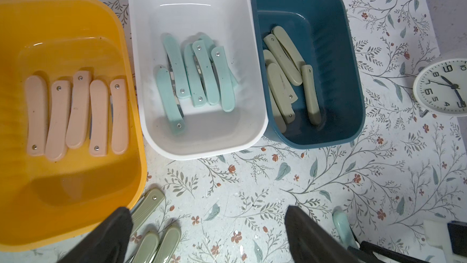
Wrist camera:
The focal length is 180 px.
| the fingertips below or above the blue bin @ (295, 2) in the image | below |
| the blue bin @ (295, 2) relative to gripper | 14.6 cm to the right, 11.2 cm up, 30.4 cm forward |
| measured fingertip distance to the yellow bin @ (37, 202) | 26.2 cm |
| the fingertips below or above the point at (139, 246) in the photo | above |
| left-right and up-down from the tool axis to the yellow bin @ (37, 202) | 22.1 cm to the left, 10.6 cm down |
